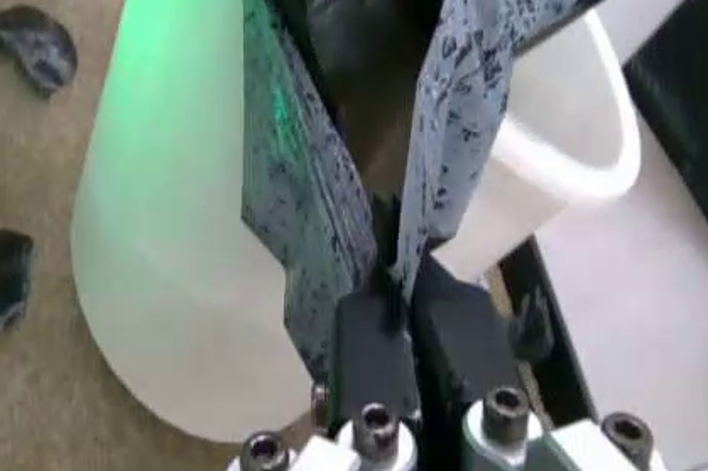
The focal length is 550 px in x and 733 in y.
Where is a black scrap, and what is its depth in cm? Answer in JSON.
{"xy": [27, 34], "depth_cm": 42.9}
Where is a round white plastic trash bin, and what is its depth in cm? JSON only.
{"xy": [181, 291], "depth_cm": 28.0}
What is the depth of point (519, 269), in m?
0.633
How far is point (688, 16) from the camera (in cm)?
46.3
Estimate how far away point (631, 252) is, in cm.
53.6
